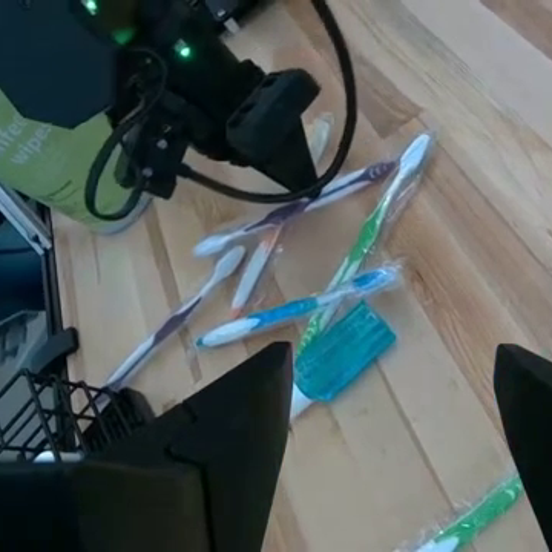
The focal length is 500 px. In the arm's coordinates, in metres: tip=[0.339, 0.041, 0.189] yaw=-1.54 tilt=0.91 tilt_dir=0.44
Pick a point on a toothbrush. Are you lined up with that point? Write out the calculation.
Toothbrush: at (379, 278)
Where the gripper would land if it went straight down: (534, 456)
Offset right in the image ≈ -0.077 m
Offset up in the image ≈ 0.111 m
Image right, in the arm's axes = (cos(yaw), sin(yaw)) = (cos(-1.54), sin(-1.54)) = (0.031, -1.000)
Image up, in the arm's axes = (-sin(yaw), cos(yaw)) = (1.000, 0.031)
Move = offset right * image right + offset up * image up = -0.077 * (0.031, -1.000) + 0.111 * (1.000, 0.031) = (0.109, 0.080) m
New position = tip + move = (0.339, 0.041) + (0.109, 0.080) = (0.448, 0.121) m
Distance to move = sqrt(0.109^2 + 0.080^2) = 0.135 m
Lined up (within 0.02 m)? 0.135 >= 0.02, so no
